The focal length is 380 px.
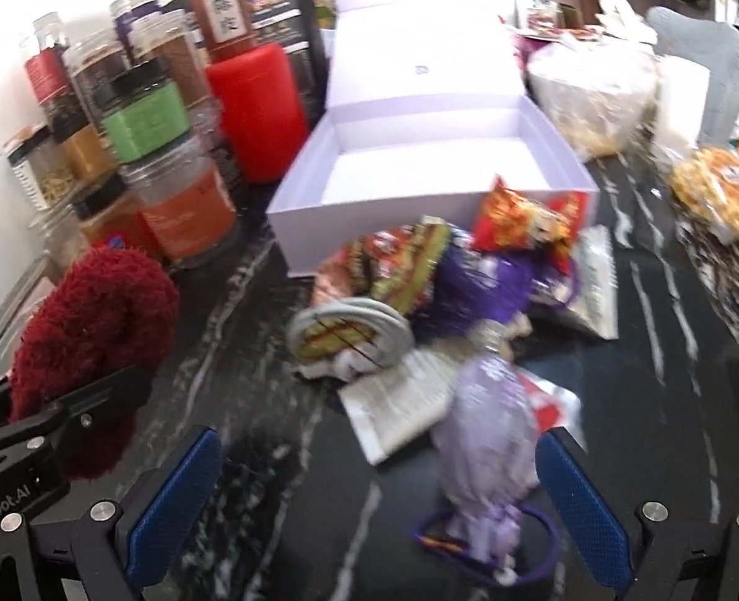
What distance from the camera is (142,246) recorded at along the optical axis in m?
0.32

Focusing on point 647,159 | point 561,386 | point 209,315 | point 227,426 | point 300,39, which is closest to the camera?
point 561,386

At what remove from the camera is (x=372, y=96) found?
38.5 centimetres

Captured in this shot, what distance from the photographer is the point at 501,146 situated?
14.69 inches

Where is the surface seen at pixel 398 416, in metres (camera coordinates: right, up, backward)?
(0.014, -0.055, -0.176)

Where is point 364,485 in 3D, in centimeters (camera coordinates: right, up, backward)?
(-0.3, -8.9, -16.8)

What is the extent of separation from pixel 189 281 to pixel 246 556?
0.24 metres

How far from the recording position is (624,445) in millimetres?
150

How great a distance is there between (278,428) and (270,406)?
0.02 meters

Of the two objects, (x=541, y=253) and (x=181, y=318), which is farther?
(x=181, y=318)

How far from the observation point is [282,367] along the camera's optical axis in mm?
229

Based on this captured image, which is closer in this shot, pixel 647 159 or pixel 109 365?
pixel 109 365

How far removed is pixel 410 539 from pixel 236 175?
0.36 m

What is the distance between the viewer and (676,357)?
0.17 metres

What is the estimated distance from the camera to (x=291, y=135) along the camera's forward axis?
0.39 metres

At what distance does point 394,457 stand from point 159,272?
140 mm

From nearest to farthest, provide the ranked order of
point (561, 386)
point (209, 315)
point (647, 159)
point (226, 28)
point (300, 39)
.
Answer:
point (561, 386)
point (209, 315)
point (226, 28)
point (647, 159)
point (300, 39)

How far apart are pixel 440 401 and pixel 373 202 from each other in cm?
12.9

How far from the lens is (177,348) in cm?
25.9

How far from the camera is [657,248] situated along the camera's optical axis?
0.773ft

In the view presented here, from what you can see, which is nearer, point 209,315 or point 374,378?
point 374,378

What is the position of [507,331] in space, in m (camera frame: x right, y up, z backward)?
(0.064, -0.014, -0.167)

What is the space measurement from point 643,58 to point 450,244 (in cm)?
35.5
